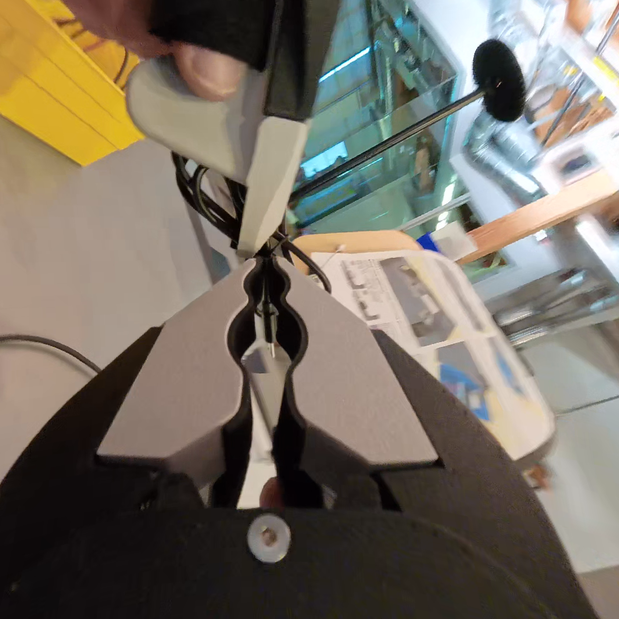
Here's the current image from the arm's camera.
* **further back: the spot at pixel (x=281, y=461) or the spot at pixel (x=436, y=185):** the spot at pixel (x=436, y=185)
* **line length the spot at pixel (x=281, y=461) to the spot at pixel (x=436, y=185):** 5.257 metres
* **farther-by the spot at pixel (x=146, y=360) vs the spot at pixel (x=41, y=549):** 0.032 metres
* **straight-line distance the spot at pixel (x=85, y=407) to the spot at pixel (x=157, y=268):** 0.405 metres
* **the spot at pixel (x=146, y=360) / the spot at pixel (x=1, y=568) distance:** 0.042 metres
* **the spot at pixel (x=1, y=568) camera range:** 0.046 metres
